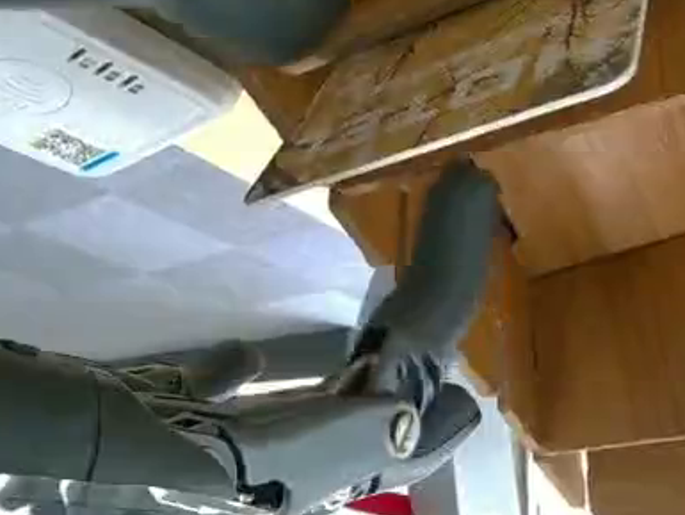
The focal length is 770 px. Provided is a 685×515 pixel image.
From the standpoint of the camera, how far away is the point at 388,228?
16.6 cm

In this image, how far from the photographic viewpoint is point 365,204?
161mm

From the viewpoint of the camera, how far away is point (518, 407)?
20.4 centimetres

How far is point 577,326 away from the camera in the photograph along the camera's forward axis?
21.3cm

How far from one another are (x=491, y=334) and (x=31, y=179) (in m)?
2.21

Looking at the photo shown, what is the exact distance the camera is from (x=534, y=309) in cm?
22.4

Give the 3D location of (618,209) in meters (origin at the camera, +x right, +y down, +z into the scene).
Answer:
(0.072, -0.013, 0.201)

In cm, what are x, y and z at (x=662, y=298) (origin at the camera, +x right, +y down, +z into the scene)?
(8.3, 1.0, 19.9)

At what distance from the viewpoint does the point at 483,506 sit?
1.30 metres

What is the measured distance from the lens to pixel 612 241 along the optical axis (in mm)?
210

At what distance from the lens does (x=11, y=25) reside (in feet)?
0.63

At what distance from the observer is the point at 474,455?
1313 mm

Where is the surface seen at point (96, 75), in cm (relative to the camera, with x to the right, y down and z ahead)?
(-6.9, -5.1, 21.3)
